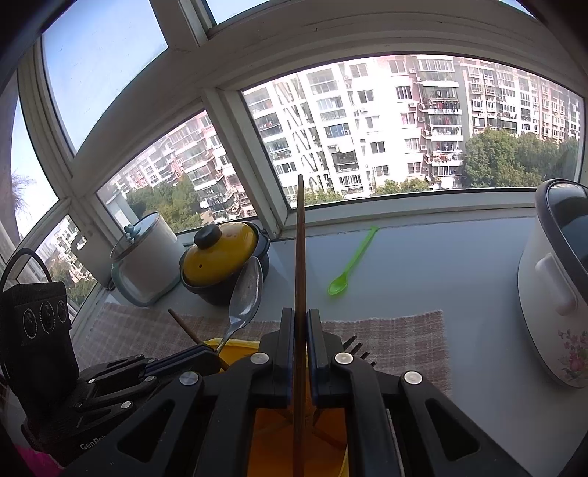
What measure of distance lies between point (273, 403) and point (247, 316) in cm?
8.1

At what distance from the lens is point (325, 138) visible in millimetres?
369

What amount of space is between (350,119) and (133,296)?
22.16 inches

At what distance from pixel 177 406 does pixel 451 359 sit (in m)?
0.28

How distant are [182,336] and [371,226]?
1.357ft

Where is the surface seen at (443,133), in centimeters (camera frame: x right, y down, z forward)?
(26.8, -22.2, 30.3)

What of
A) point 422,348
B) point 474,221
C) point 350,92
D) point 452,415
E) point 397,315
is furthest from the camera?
point 474,221

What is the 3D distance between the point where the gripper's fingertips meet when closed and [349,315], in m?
0.19

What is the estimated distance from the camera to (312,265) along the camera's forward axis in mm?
396

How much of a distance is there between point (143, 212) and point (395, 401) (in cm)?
78.8

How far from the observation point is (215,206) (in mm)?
538

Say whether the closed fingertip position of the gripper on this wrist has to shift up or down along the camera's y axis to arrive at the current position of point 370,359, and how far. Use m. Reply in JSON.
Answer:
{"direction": "down", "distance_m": 0.088}

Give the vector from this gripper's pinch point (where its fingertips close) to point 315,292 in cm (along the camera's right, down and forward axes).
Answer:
(2.9, 2.1, 22.1)

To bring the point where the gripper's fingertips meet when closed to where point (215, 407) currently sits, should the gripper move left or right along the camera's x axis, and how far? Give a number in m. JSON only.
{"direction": "left", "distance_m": 0.025}

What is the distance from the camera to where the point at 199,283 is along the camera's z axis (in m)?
0.33

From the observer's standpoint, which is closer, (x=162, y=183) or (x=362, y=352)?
(x=362, y=352)

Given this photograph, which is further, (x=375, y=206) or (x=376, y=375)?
(x=375, y=206)

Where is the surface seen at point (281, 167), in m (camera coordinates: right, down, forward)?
(-0.029, -0.176, 0.429)

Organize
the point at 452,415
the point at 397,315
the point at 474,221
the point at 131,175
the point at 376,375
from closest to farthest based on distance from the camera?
the point at 452,415 → the point at 376,375 → the point at 397,315 → the point at 474,221 → the point at 131,175

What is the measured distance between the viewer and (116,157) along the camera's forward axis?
15.75 inches

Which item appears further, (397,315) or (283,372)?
(397,315)

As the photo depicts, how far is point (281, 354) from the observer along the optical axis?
0.08 m

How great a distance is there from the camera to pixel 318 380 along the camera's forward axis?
7.0 centimetres

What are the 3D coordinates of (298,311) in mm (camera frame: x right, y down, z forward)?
(1, 29, 117)

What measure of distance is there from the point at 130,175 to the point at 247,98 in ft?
1.45

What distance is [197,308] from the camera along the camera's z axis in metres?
0.41

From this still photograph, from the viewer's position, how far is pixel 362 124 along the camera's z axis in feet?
1.10
